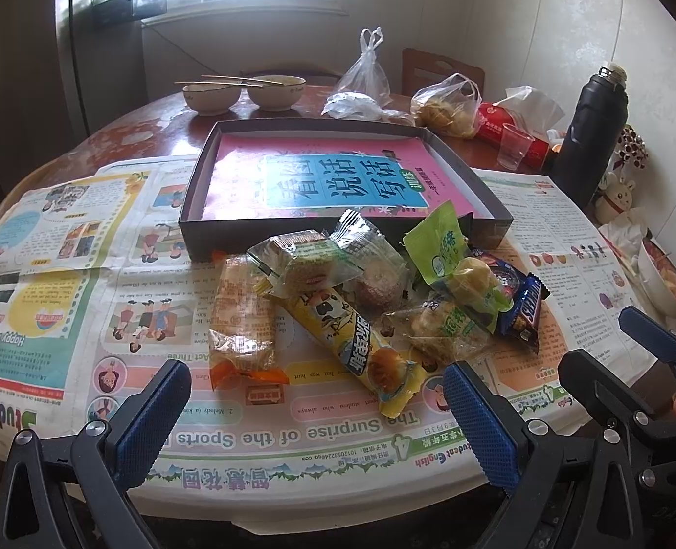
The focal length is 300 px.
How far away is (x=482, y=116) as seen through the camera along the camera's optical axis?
1.655 ft

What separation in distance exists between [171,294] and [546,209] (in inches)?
19.38

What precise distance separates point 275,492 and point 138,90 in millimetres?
1425

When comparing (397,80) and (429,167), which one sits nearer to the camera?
(429,167)

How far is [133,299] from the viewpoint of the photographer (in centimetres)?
19.0

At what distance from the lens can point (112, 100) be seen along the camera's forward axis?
0.706m

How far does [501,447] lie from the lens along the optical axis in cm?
6.4

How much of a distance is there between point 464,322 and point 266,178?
0.779 feet

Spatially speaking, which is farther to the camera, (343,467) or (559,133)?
(559,133)

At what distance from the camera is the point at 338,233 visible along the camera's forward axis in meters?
0.207

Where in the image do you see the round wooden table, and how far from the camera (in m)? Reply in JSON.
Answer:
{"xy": [154, 127], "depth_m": 0.426}

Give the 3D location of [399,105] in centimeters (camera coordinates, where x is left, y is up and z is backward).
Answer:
(-15.4, 40.5, -63.7)

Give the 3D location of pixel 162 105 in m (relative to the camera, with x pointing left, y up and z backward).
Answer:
(0.394, 0.390, -0.525)

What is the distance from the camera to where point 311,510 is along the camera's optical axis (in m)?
0.123

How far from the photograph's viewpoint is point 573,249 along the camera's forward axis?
32.0cm

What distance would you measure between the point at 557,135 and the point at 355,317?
75.9 centimetres

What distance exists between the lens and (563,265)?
0.963 feet
